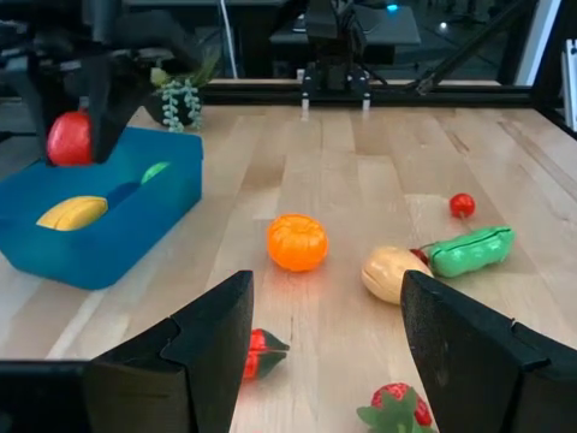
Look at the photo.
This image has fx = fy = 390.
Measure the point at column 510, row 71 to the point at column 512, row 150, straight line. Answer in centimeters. 329.2 cm.
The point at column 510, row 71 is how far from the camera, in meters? 3.212 m.
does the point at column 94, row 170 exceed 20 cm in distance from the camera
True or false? True.
